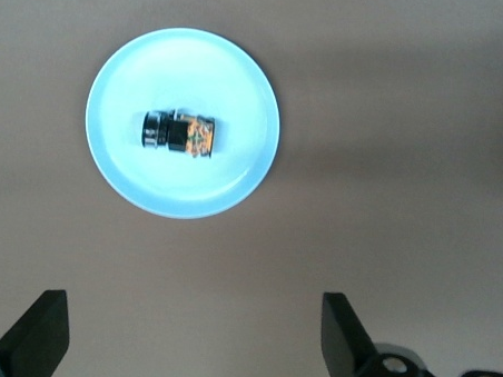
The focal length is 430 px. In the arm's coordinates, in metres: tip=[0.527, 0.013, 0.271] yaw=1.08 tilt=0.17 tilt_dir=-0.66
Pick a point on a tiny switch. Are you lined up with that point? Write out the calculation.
Tiny switch: pixel (179, 135)
Spot straight below the gripper: (218, 145)
Error right in the image: about -0.035 m
Error up in the image: about 0.017 m
Image right, in the arm's axes = (cos(yaw), sin(yaw)) = (cos(1.08), sin(1.08)) = (0.471, 0.882)
Image up, in the arm's axes = (-sin(yaw), cos(yaw)) = (-0.882, 0.471)
Move = error right * image right + error up * image up = -0.035 * (0.471, 0.882) + 0.017 * (-0.882, 0.471) = (-0.031, -0.023) m
Goal = tip + move = (0.527, 0.013) + (-0.031, -0.023) = (0.496, -0.010) m
Length of the move = sqrt((-0.031)^2 + (-0.023)^2) = 0.039 m
Lined up (within 0.02 m)? 0.039 >= 0.02, so no
